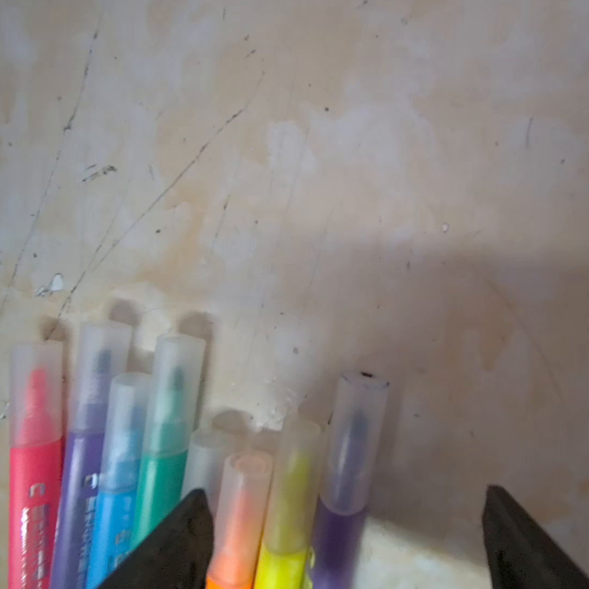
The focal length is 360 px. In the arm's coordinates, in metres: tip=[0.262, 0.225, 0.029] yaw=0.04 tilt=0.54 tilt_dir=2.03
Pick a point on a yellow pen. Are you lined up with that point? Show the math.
Yellow pen: at (302, 440)
Spot straight below the gripper: (365, 478)
Gap right in the image ≈ -0.022 m
Gap up in the image ≈ 0.009 m
Image right, in the arm's axes = (cos(yaw), sin(yaw)) = (cos(0.04), sin(0.04)) = (0.999, 0.040)
Image up, in the arm's axes = (-sin(yaw), cos(yaw)) = (-0.040, 0.999)
Move = gap right × image right + gap up × image up = -0.022 × (0.999, 0.040) + 0.009 × (-0.040, 0.999) = (-0.022, 0.008) m
Target = tip + move = (0.262, 0.225) + (-0.022, 0.008) = (0.240, 0.233) m
Distance to move = √((-0.022)² + 0.008²) = 0.023 m
Lined up (within 0.02 m)? 0.023 ≥ 0.02, so no
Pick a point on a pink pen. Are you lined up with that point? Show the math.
Pink pen: at (35, 429)
Spot straight below the gripper: (365, 478)
Gap right in the image ≈ -0.126 m
Gap up in the image ≈ 0.007 m
Image right, in the arm's axes = (cos(yaw), sin(yaw)) = (cos(0.04), sin(0.04)) = (0.999, 0.040)
Image up, in the arm's axes = (-sin(yaw), cos(yaw)) = (-0.040, 0.999)
Move = gap right × image right + gap up × image up = -0.126 × (0.999, 0.040) + 0.007 × (-0.040, 0.999) = (-0.126, 0.002) m
Target = tip + move = (0.262, 0.225) + (-0.126, 0.002) = (0.136, 0.227) m
Distance to move = √((-0.126)² + 0.002²) = 0.126 m
Lined up (within 0.02 m)? 0.126 ≥ 0.02, so no
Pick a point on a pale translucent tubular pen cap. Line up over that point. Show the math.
Pale translucent tubular pen cap: at (35, 392)
Spot straight below the gripper: (365, 478)
Gap right in the image ≈ -0.126 m
Gap up in the image ≈ 0.020 m
Image right, in the arm's axes = (cos(yaw), sin(yaw)) = (cos(0.04), sin(0.04)) = (0.999, 0.040)
Image up, in the arm's axes = (-sin(yaw), cos(yaw)) = (-0.040, 0.999)
Move = gap right × image right + gap up × image up = -0.126 × (0.999, 0.040) + 0.020 × (-0.040, 0.999) = (-0.127, 0.015) m
Target = tip + move = (0.262, 0.225) + (-0.127, 0.015) = (0.135, 0.240) m
Distance to move = √((-0.127)² + 0.015²) = 0.128 m
Lined up before the move (within 0.02 m)? 0.128 ≥ 0.02, so no
